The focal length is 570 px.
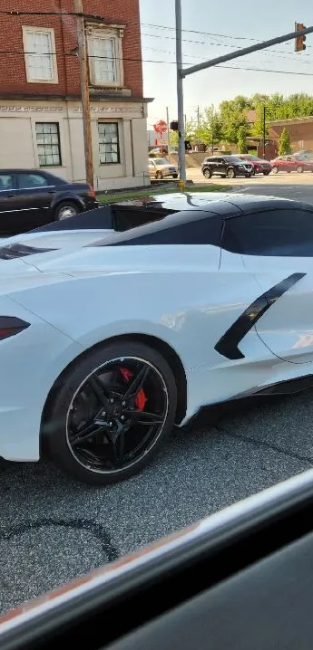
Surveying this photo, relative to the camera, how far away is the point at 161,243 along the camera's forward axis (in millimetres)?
3047

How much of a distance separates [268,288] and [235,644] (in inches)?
100

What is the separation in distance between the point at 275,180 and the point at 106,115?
14.0m

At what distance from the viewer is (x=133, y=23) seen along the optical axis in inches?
1007

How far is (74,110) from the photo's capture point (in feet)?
80.4

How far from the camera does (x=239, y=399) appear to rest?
3.11 m

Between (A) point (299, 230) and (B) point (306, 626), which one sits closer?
(B) point (306, 626)

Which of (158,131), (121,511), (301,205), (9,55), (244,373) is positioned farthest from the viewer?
(158,131)

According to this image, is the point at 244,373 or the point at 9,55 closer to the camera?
the point at 244,373

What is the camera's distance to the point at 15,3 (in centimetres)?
2236

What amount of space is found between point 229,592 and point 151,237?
7.89ft

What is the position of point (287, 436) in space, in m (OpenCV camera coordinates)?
(0.74, 0.64, 3.27)

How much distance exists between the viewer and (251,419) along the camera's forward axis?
3.53 meters

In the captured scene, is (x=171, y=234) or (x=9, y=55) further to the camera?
(x=9, y=55)

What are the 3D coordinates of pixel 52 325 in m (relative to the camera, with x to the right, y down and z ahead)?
(-0.45, 0.00, 2.46)

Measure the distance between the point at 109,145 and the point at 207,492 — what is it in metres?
25.2

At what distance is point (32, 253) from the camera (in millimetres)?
3325

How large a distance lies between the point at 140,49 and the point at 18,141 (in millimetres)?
7613

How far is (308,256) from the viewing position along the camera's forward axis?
3515 mm

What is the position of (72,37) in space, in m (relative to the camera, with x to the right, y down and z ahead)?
(-3.63, -12.42, 23.89)

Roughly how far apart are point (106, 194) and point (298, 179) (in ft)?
53.1

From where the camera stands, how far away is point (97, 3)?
24207mm

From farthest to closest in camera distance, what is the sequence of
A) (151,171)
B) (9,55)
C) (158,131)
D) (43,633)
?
(158,131)
(151,171)
(9,55)
(43,633)
